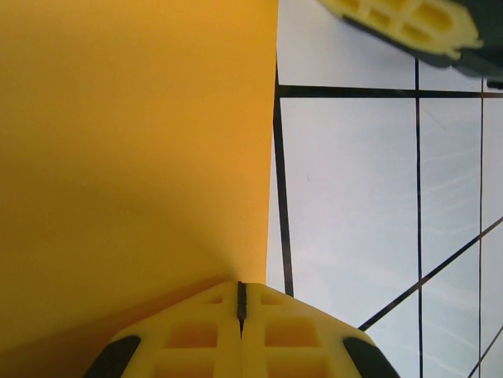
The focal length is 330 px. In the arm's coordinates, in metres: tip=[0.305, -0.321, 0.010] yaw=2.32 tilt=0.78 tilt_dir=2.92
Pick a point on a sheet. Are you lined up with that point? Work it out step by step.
Sheet: pixel (123, 146)
Where the gripper would land if lowered straight down: (237, 298)
Gap right in the image ≈ -0.033 m
Gap up in the image ≈ 0.043 m
Image right, in the arm's axes = (cos(yaw), sin(yaw)) = (cos(2.32), sin(2.32)) = (-0.681, 0.732)
Image up, in the arm's axes = (-sin(yaw), cos(yaw)) = (-0.732, -0.681)
Move = gap right × image right + gap up × image up = -0.033 × (-0.681, 0.732) + 0.043 × (-0.732, -0.681) = (-0.009, -0.053) m
Goal = tip + move = (0.305, -0.321) + (-0.009, -0.053) = (0.296, -0.374) m
Distance to move = √((-0.009)² + (-0.053)²) = 0.054 m
Lined up (within 0.02 m)? 0.054 ≥ 0.02, so no
